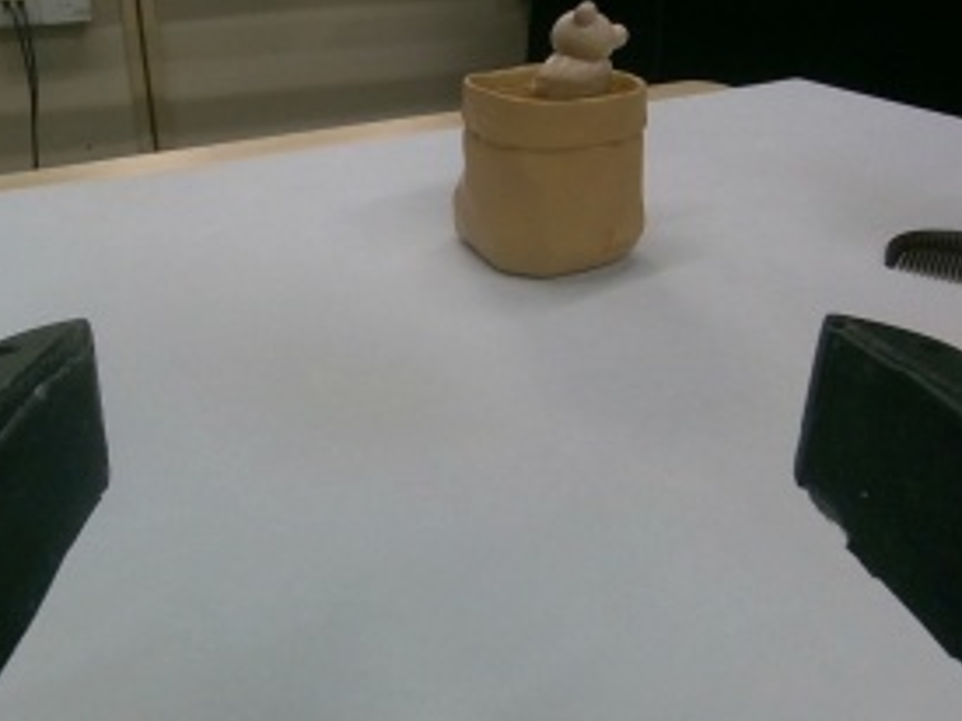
Please work out how wide the tan pot seen at (550, 173) is. I need it in cm.
Answer: 7.5
